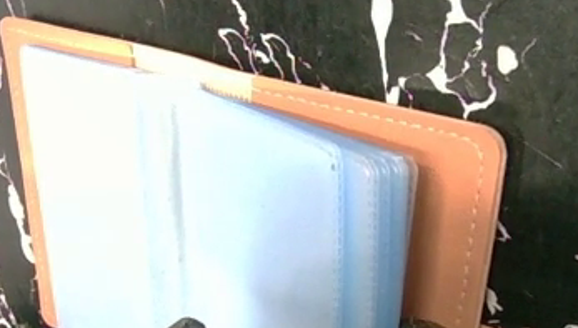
- Work out how far point 532,242 is from the camera's viewpoint. In metres, please.
- It's about 0.130 m away.
- Estimate depth: point 340,308. In metres, please.
- I'd say 0.140 m.
- Find the distance between point 413,122 and the camera. In metres, please.
- Looks like 0.138 m.
- How far is point 305,213 from where the picture was taken in metres?
- Roughly 0.142 m.
- Roughly how far is point 532,242 from point 305,213 in the actual scene in metres?
- They're about 0.043 m apart.
- Work out how far point 308,257 is from the camera's viewpoint. In metres, please.
- Somewhere near 0.143 m.
